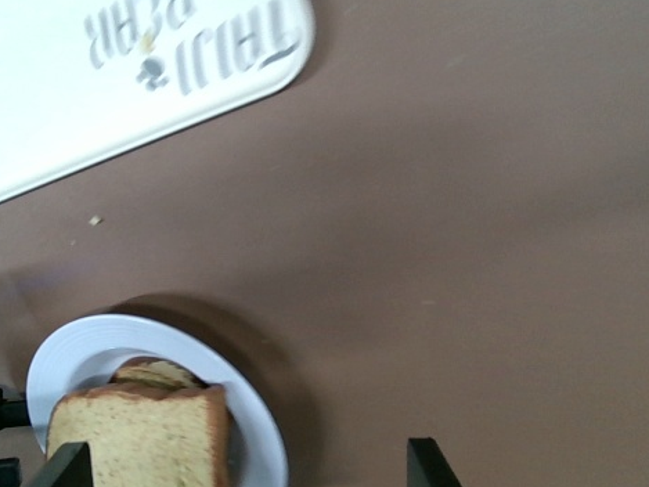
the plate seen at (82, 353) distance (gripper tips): 27.3 cm
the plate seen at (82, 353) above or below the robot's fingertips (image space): above
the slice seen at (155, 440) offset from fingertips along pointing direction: 19.7 cm
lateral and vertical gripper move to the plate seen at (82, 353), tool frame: 13.9 cm to the left and 4.2 cm down
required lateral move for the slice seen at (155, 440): left
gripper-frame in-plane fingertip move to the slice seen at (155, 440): 7.8 cm to the left and 9.4 cm down
